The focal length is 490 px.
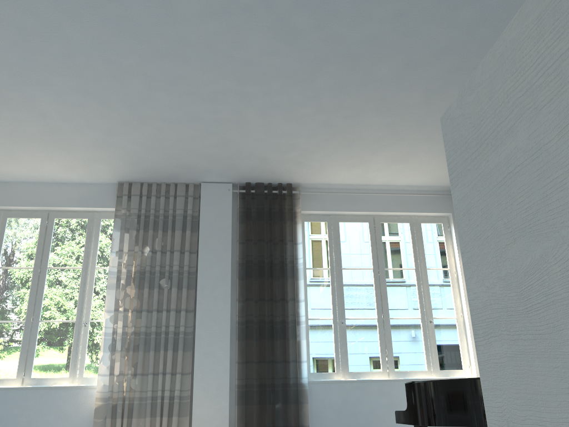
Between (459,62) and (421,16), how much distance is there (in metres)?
0.67

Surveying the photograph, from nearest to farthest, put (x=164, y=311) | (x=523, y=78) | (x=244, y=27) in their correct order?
(x=523, y=78), (x=244, y=27), (x=164, y=311)

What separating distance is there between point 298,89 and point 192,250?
2.41 meters

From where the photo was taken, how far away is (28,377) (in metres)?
5.21

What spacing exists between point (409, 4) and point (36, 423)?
513cm

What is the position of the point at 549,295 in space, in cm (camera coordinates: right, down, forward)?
(21, 6, 38)

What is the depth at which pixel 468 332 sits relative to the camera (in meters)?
5.80

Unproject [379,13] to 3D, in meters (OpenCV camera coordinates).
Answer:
(0.66, -1.44, 3.44)

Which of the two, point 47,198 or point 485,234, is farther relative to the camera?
point 47,198

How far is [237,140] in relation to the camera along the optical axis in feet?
16.6

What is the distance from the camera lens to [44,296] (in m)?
5.53

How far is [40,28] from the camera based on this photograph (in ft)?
11.5

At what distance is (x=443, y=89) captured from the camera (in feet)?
14.2

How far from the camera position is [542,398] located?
1.29 feet

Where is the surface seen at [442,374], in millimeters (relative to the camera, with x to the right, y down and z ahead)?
(1818, 1778, 5667)

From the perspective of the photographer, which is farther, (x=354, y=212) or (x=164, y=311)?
(x=354, y=212)

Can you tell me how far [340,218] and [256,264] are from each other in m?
1.25

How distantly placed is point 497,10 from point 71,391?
5201mm

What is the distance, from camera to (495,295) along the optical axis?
0.46m

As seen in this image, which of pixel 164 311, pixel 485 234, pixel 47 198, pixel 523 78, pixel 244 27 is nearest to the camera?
pixel 523 78

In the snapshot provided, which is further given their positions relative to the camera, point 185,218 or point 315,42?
point 185,218

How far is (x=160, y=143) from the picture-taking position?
5.08 m

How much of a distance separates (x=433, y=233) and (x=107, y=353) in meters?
4.11
